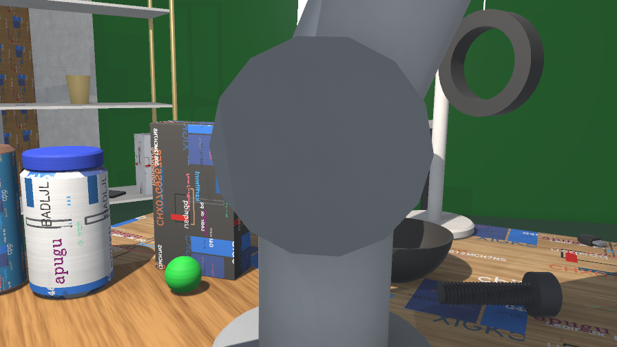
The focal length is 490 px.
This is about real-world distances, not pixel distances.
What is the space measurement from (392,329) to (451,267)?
0.23 metres

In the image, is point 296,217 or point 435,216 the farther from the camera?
point 435,216

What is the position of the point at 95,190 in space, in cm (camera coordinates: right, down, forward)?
(-19.1, 1.5, 44.3)

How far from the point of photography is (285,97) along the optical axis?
0.754ft

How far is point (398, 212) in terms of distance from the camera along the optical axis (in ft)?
0.77

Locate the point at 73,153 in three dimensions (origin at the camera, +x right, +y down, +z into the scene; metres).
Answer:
(-0.205, -0.017, 0.430)

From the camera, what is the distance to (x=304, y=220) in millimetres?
240

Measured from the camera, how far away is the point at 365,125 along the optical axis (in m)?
0.23

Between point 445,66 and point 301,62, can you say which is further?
point 445,66

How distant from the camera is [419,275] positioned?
0.48 meters

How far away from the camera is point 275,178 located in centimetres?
23.7

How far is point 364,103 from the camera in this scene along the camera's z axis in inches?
8.92

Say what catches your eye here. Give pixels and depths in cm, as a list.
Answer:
- box (193, 203): 49.1 cm
- jar (67, 220): 42.9 cm
- plug (591, 240): 61.6 cm
- bolt (527, 293): 41.8 cm

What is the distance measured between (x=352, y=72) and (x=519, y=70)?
1.050ft

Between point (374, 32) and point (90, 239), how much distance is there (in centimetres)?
33.3

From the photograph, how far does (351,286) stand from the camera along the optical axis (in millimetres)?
266

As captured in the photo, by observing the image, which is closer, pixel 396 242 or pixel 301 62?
pixel 301 62

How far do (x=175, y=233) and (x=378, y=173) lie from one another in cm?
32.6
